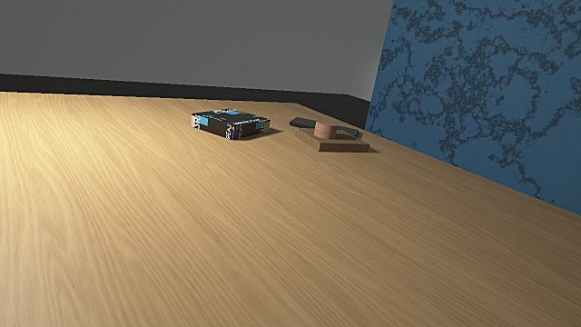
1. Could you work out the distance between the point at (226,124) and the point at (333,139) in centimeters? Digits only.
20
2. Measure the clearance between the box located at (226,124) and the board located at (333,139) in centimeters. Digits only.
5
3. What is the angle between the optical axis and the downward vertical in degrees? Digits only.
72
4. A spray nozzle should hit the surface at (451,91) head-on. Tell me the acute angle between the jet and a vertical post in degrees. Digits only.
90
